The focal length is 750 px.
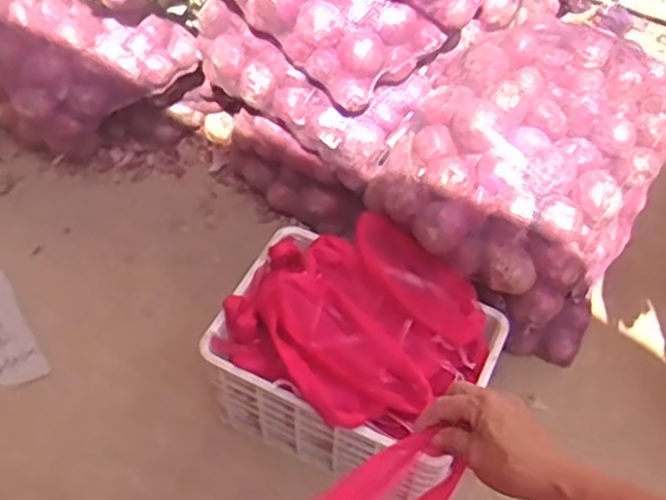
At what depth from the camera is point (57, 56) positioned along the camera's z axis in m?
1.68

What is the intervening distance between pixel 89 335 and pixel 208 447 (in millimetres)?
407

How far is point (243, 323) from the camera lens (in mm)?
1411

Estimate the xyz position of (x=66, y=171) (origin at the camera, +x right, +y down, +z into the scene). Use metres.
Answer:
(-0.681, -0.201, 1.954)

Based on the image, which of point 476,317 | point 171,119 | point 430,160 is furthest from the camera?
point 171,119

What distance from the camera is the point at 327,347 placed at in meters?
1.34

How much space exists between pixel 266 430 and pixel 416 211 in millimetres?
533

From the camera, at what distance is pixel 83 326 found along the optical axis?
1723mm

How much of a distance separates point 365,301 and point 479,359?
23.9 centimetres

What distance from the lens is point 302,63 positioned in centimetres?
148.8

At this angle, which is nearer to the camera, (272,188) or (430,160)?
(430,160)

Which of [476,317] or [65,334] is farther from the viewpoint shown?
[65,334]

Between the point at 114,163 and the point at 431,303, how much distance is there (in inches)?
38.80

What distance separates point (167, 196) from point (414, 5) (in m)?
0.86

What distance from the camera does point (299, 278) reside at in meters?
1.40

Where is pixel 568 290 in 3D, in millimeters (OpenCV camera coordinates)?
(436, 75, 1368)

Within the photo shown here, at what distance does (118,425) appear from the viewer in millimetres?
1575

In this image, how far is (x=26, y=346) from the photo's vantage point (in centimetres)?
169.2

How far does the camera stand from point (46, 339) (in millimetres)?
1702

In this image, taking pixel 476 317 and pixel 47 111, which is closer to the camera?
pixel 476 317

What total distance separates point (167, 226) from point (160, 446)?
63.1 centimetres

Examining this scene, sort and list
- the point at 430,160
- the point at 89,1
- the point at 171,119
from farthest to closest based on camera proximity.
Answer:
the point at 171,119
the point at 89,1
the point at 430,160

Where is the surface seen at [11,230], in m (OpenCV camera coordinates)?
(-0.787, -0.048, 1.877)
